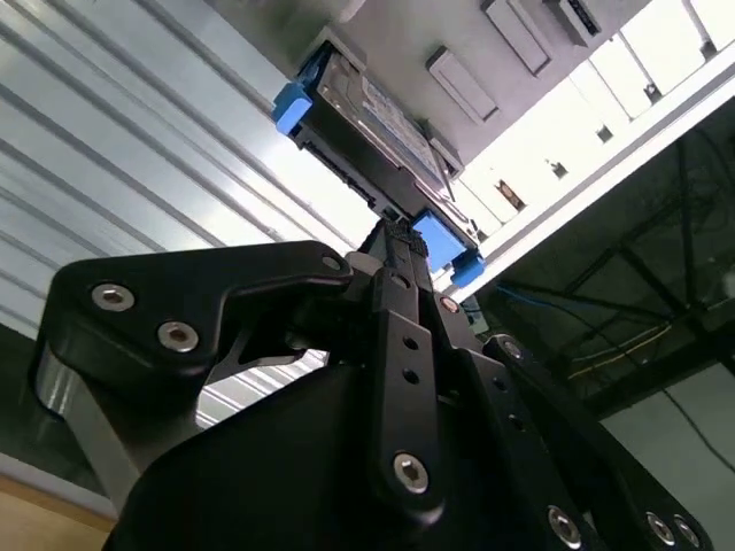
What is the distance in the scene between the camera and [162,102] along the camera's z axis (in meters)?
0.324

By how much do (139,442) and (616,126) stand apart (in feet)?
1.224

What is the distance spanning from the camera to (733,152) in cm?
118.0

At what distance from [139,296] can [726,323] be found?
1878 millimetres

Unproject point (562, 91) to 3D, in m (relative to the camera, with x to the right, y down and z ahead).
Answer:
(0.140, -0.129, 0.323)

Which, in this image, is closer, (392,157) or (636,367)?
(392,157)

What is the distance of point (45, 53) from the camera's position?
30.5 centimetres

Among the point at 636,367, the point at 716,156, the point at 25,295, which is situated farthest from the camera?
the point at 636,367

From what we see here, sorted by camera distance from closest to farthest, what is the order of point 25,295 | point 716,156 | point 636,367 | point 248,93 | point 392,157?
point 392,157
point 248,93
point 25,295
point 716,156
point 636,367

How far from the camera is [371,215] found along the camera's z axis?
376 mm

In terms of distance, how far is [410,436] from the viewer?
0.072 metres

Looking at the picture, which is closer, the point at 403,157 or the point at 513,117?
the point at 403,157

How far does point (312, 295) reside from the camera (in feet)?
0.357

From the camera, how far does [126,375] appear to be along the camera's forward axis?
6.9 cm

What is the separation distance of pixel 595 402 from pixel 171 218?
1726mm

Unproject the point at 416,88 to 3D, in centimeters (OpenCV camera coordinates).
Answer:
(3.5, -12.6, 31.1)

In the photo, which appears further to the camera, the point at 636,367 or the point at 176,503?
the point at 636,367

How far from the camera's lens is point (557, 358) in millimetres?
1555

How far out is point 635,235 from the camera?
130.2cm

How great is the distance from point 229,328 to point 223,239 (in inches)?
12.14

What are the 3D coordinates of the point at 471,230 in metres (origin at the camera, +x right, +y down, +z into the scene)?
(0.050, -0.020, 0.215)

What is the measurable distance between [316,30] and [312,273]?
244mm

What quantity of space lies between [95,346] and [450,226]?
16.0cm
